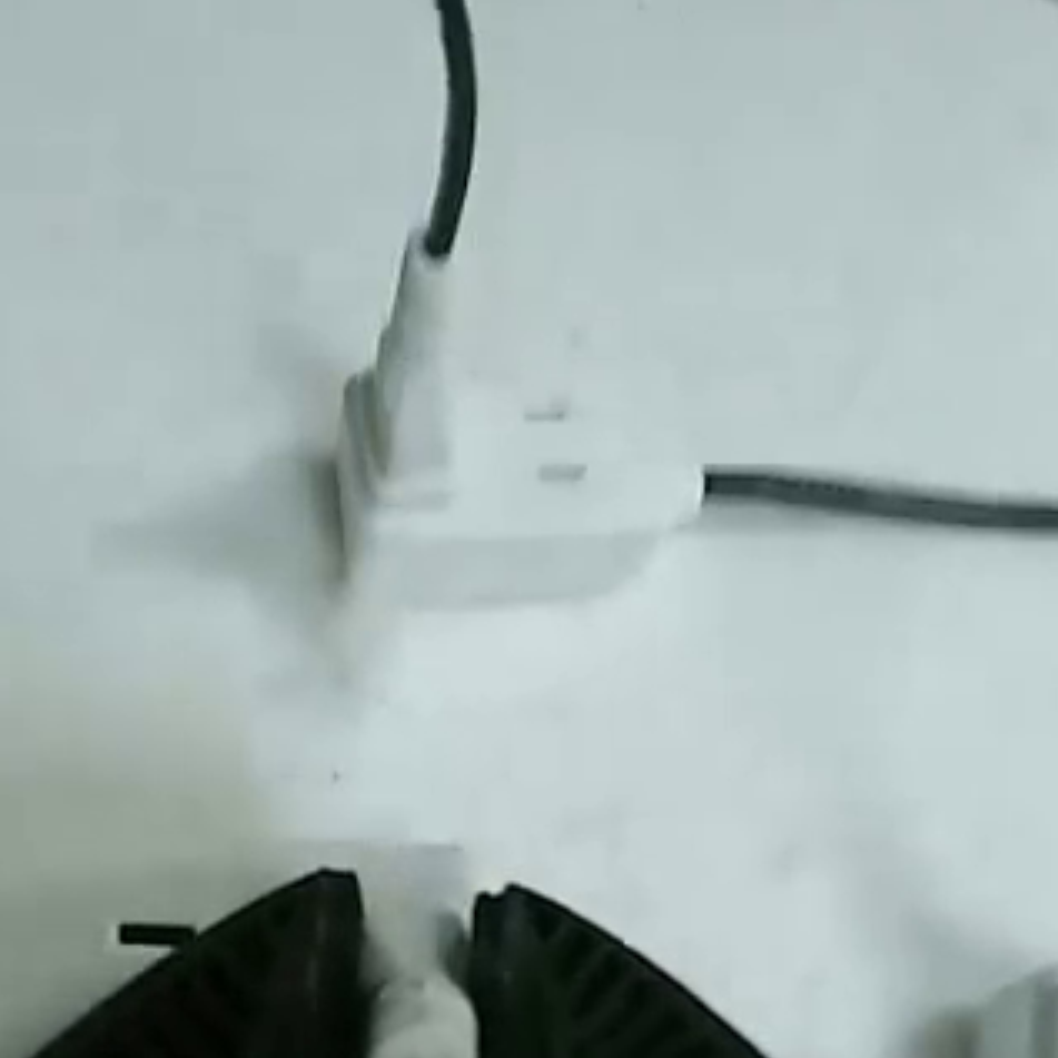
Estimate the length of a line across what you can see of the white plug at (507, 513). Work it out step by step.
True size ≈ 5.0 cm
Endpoints: (348, 382), (600, 590)
Apparent size = √((600 - 348)² + (590 - 382)²) = 327 px
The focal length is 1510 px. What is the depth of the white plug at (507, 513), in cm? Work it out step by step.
Distance = focal length · true size / apparent size = 1510 · 5.0 / 327 = 23.1 cm
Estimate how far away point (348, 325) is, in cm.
25.0
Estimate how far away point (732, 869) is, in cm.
21.5
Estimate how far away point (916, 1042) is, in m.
0.207
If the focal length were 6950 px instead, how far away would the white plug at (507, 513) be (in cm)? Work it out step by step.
Distance = focal length · true size / apparent size = 6950 · 5.0 / 327 = 106.3 cm
